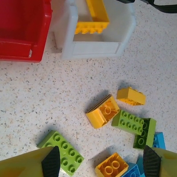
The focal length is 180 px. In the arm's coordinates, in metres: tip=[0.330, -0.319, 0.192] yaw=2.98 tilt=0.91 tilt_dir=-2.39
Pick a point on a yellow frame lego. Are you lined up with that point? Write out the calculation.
Yellow frame lego: pixel (90, 11)
Going straight down, the gripper lands at: (20, 138)
Offset right in the image ~ 0.096 m
Offset up in the image ~ 0.224 m
Image right, in the arm's axes = (cos(yaw), sin(yaw)) = (cos(2.98), sin(2.98)) = (-0.987, 0.161)
Image up, in the arm's axes = (-sin(yaw), cos(yaw)) = (-0.161, -0.987)
Move = offset right * image right + offset up * image up = 0.096 * (-0.987, 0.161) + 0.224 * (-0.161, -0.987) = (-0.131, -0.206) m
Goal = tip + move = (0.330, -0.319) + (-0.131, -0.206) = (0.199, -0.525) m
Distance to move = sqrt((-0.131)**2 + (-0.206)**2) = 0.244 m
Lined up (within 0.02 m)? 0.244 >= 0.02, so no
